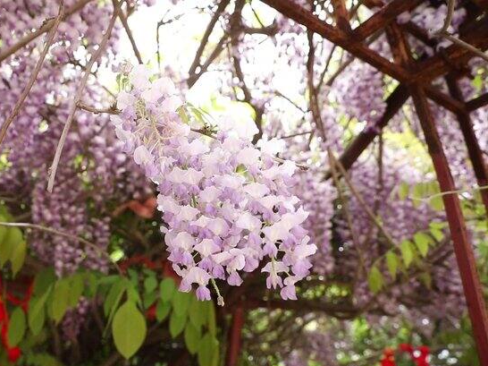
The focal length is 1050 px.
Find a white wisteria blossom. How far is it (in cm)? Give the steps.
Location: (214, 189)
Opposite edges: (122, 71), (296, 296)
Size in pixels = √((296 - 122)² + (296 - 71)²) = 284 px
Real size ≈ 23.8 cm
Depth = focal length × real size / size in pixels = 1050 × 23.8 / 284 = 88.0 cm
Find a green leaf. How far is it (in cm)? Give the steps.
Location: (129, 329)
Opposite edges: (127, 359), (129, 302)
Size in pixels = √((129 - 127)² + (359 - 302)²) = 57 px
Real size ≈ 7.0 cm
Depth = focal length × real size / size in pixels = 1050 × 7.0 / 57 = 128.9 cm
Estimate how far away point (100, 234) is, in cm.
147.1
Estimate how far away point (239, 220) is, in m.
0.860
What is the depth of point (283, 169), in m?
0.885
